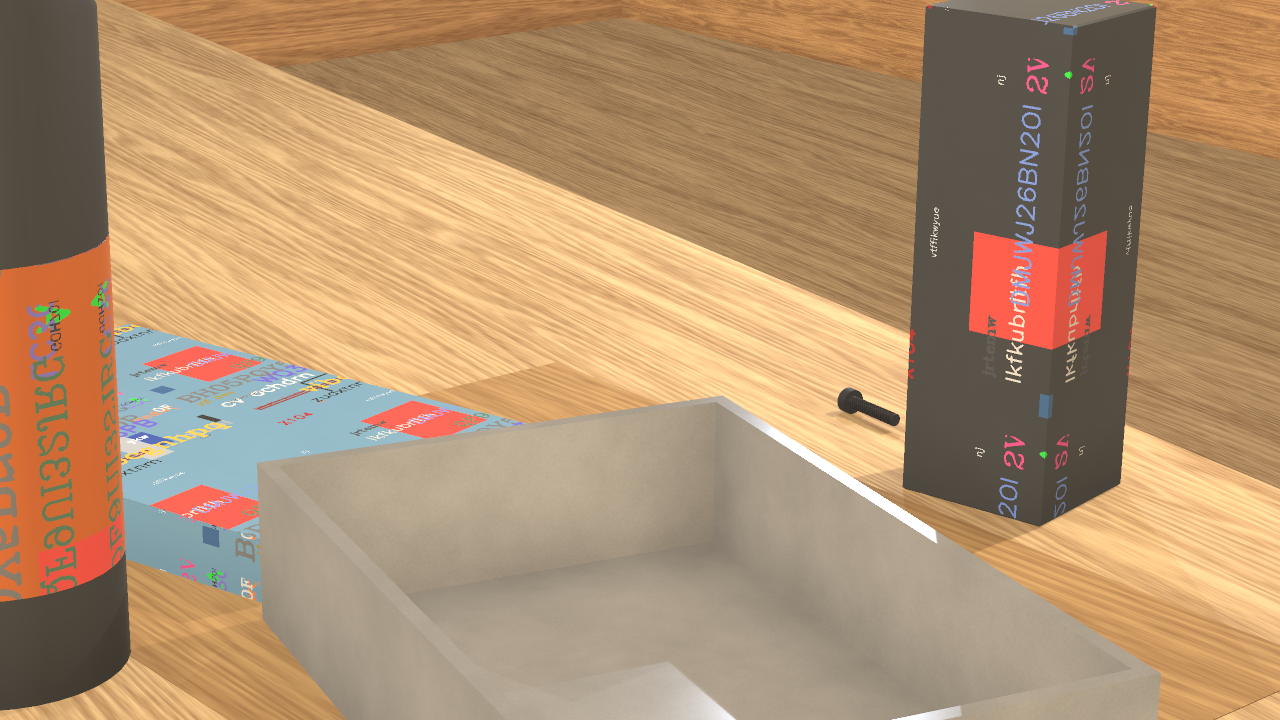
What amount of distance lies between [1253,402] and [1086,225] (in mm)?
2140

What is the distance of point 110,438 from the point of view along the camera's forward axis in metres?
0.873

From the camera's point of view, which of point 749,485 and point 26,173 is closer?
point 26,173

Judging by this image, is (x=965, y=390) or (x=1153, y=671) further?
(x=965, y=390)

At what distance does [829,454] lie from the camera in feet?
3.675

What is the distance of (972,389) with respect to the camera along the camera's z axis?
1.046 metres

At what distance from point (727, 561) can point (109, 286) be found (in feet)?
0.887

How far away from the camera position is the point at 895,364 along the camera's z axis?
124.4 cm

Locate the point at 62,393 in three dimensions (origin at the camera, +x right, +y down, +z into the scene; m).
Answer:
(-0.192, 0.011, 0.845)

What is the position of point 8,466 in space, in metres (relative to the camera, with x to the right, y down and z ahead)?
(-0.209, 0.035, 0.840)

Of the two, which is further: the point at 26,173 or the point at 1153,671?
the point at 26,173

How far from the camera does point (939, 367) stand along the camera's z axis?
1054 millimetres

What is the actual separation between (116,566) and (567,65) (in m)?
4.159

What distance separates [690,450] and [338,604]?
7.54 inches

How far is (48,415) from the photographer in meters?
0.843

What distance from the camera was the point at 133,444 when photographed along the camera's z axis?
104.6cm

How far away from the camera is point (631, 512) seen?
0.991 meters

